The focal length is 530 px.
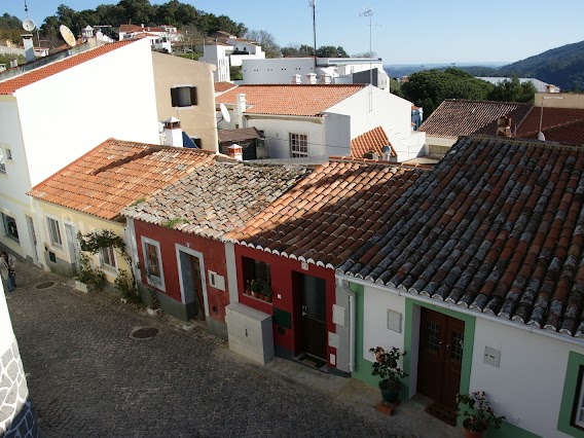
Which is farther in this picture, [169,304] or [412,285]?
[169,304]

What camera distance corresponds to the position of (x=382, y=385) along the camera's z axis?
10830 millimetres

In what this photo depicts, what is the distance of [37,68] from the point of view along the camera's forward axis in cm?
2119

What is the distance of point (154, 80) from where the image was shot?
25160 millimetres

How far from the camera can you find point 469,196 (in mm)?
11198

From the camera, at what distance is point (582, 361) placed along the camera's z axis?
815 centimetres

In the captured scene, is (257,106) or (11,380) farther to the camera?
(257,106)

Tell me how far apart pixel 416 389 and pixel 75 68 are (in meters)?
16.0

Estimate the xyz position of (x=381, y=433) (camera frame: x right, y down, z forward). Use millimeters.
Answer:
(1734, 4130, 10253)

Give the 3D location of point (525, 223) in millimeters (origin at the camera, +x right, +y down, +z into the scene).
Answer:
(4414, 87, 10021)

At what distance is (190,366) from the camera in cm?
1307

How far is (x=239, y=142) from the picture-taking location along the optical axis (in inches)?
1088

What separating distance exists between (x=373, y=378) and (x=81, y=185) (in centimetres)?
1232

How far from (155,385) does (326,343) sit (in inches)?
161

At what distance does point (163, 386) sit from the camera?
1233cm

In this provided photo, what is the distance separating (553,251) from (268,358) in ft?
23.0

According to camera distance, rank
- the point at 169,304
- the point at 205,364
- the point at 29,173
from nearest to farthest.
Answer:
the point at 205,364, the point at 169,304, the point at 29,173

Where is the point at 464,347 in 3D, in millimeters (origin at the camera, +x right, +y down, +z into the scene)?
(3129, 2325, 9656)

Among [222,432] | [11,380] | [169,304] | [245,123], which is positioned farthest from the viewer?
[245,123]

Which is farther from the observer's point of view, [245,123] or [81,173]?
[245,123]

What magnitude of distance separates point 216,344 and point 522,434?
772 cm

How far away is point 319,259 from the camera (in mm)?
10973

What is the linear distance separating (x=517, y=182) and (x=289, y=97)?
826 inches
